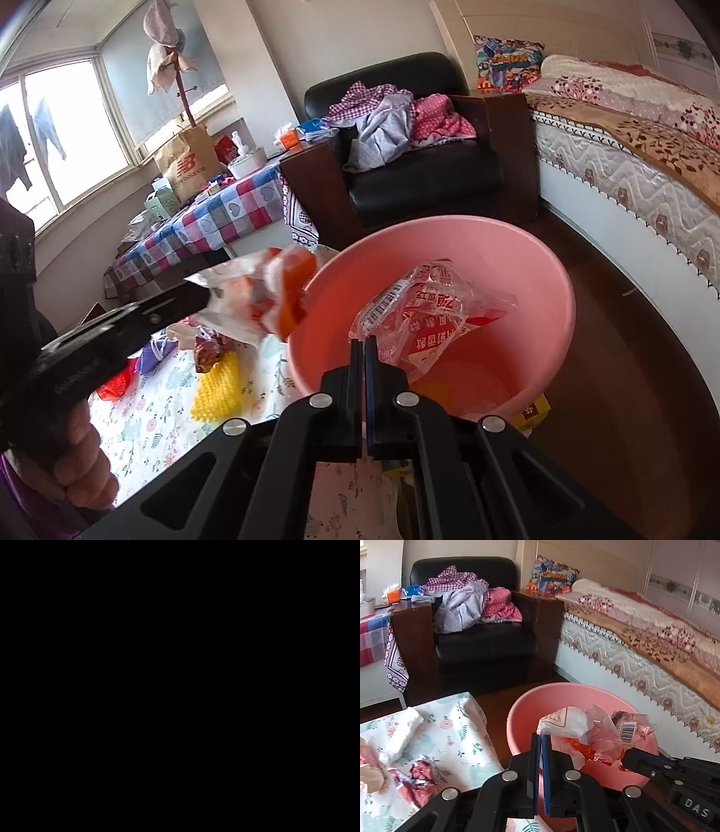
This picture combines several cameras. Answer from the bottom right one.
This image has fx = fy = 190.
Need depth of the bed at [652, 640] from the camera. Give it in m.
approx. 0.843 m
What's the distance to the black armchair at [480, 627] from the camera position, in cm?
approx. 97.6 cm
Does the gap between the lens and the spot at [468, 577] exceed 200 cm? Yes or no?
no
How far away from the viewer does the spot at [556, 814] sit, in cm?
approx. 6.5 cm
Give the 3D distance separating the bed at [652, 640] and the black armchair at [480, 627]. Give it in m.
approx. 0.905 m
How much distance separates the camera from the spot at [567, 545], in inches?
approx. 56.7 in
